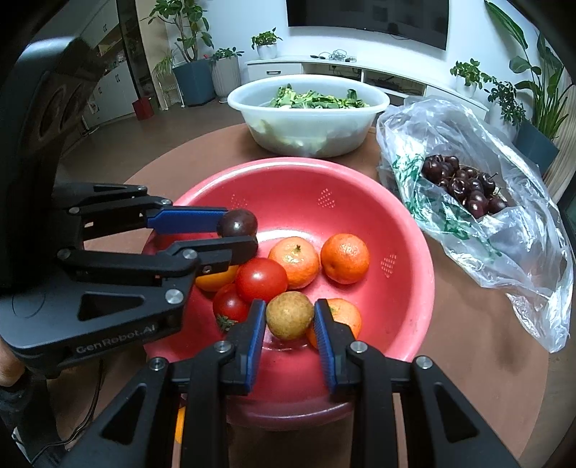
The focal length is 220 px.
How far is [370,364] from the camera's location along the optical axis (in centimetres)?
6.7

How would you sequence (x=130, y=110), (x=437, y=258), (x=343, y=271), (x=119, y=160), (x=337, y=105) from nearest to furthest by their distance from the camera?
1. (x=343, y=271)
2. (x=437, y=258)
3. (x=337, y=105)
4. (x=119, y=160)
5. (x=130, y=110)

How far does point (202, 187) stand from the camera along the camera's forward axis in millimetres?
169

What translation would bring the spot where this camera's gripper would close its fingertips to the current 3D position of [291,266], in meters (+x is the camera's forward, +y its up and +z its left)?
(0.021, 0.025, -0.001)

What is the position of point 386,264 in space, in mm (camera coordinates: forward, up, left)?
(147, -11, -70)

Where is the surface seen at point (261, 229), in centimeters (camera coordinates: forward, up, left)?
(20.1, 1.8, 2.5)

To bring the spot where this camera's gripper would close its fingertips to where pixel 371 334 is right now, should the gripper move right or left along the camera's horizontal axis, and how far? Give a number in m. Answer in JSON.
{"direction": "right", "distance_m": 0.050}

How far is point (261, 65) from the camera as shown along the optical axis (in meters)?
1.384

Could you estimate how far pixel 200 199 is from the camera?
0.167 meters

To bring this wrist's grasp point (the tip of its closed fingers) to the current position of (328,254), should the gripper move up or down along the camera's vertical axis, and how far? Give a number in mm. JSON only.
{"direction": "up", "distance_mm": 33}

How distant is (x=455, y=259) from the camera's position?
146 mm

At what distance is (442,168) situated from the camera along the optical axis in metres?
0.227

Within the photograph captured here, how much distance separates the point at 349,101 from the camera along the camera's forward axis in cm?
29.5

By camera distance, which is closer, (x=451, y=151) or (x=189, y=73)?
(x=451, y=151)

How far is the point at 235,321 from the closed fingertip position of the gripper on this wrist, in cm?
3.7

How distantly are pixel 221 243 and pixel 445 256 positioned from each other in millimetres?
205

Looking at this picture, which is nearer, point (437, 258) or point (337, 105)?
point (437, 258)

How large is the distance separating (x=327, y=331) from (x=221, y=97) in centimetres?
237.6

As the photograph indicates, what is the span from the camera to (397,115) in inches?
7.84

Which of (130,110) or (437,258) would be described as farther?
(130,110)

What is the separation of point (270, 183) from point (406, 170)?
0.416 feet

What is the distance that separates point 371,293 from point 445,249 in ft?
0.263

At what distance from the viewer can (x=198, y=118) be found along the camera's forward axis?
1.633m

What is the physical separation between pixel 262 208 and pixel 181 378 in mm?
158

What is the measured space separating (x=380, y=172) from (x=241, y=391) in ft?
0.827

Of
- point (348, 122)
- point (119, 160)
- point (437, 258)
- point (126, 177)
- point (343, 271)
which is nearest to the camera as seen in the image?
point (343, 271)

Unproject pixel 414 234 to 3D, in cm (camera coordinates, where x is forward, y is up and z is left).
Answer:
(12.8, 1.0, -8.3)
